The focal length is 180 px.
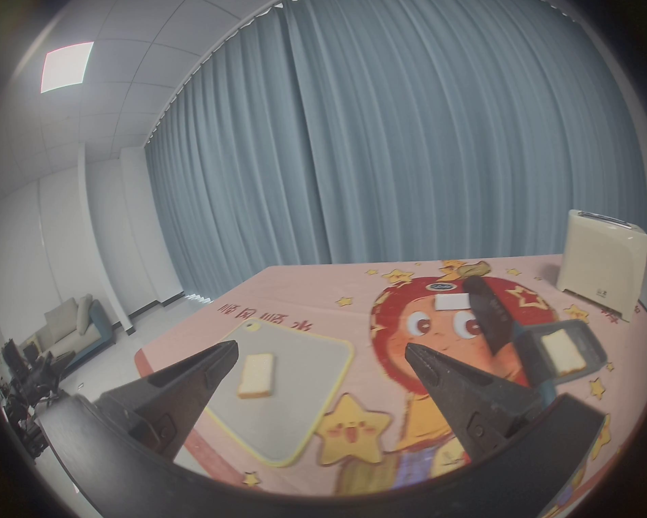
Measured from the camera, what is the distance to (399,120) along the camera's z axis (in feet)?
2.419

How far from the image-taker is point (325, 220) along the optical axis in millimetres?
1060

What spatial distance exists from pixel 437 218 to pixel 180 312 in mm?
3188

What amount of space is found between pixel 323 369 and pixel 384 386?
8.5cm

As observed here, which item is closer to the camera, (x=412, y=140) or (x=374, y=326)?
(x=374, y=326)

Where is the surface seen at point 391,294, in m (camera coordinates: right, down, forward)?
(0.149, 0.078, 0.368)

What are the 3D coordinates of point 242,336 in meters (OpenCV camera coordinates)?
(-0.162, 0.155, 0.316)

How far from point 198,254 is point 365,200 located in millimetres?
2069

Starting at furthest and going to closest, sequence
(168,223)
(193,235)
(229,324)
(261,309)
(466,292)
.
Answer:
1. (168,223)
2. (193,235)
3. (261,309)
4. (229,324)
5. (466,292)

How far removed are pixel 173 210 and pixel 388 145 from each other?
8.587ft

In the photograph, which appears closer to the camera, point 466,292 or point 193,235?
point 466,292

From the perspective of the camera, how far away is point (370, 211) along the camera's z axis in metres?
0.992

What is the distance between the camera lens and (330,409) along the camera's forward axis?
0.163m

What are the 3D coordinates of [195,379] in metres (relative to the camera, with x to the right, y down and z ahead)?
(-0.054, 0.051, 0.055)

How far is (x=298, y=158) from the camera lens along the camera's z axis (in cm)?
100.3

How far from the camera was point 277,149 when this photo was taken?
1048 millimetres

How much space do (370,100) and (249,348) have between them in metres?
1.182

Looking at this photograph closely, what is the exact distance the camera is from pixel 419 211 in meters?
0.868

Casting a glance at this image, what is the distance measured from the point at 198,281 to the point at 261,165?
1975 mm

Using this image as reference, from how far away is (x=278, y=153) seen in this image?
1060 millimetres

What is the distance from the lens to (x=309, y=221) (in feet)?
3.683

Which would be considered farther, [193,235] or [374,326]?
[193,235]

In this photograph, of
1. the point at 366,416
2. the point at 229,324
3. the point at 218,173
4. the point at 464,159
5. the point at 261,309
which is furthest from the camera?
the point at 218,173
